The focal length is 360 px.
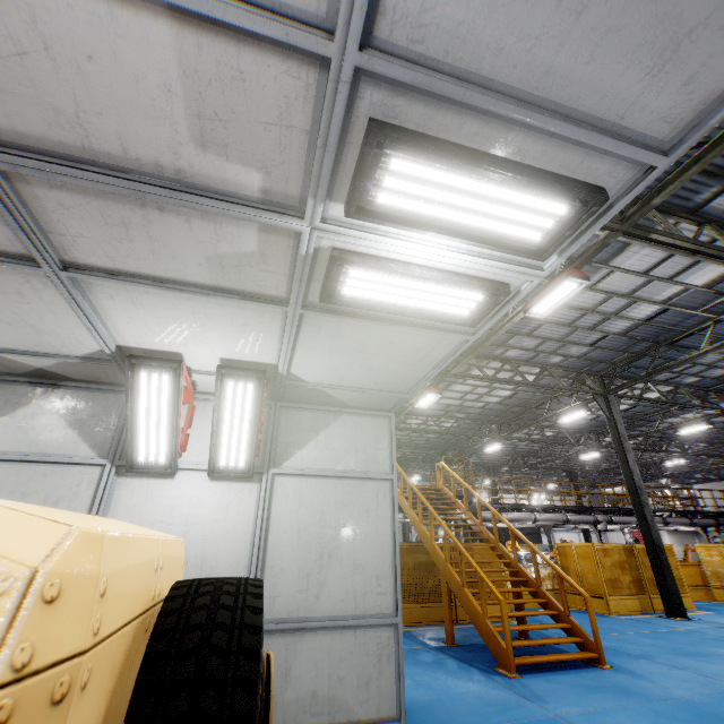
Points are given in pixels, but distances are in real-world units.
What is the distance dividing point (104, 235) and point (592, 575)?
1764cm

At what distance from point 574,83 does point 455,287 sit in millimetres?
1532

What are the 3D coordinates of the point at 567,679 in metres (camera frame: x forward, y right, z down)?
(6.61, 3.75, 5.79)

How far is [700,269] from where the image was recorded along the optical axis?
10273 mm

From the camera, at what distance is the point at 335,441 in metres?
5.77

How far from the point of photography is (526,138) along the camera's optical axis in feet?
6.79

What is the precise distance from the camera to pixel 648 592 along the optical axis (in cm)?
1351

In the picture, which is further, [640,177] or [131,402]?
[131,402]

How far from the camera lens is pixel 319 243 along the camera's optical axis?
2.80 metres

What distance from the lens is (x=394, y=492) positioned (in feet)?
18.4

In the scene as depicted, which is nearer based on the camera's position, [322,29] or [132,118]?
[322,29]

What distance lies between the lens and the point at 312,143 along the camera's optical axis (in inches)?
82.7

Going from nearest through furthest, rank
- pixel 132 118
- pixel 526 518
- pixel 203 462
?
1. pixel 132 118
2. pixel 203 462
3. pixel 526 518

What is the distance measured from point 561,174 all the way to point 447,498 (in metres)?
13.1

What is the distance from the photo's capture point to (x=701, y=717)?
5.15m

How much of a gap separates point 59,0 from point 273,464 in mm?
4895

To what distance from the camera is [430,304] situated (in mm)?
3375

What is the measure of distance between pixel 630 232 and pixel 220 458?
8928 millimetres

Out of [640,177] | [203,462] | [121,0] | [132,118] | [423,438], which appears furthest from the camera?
[423,438]

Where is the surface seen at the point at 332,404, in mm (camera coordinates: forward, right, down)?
(6016, -498, 705)

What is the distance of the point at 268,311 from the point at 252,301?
0.85ft

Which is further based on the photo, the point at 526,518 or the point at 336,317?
the point at 526,518

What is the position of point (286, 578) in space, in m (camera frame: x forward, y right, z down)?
(4.79, -1.00, 2.87)
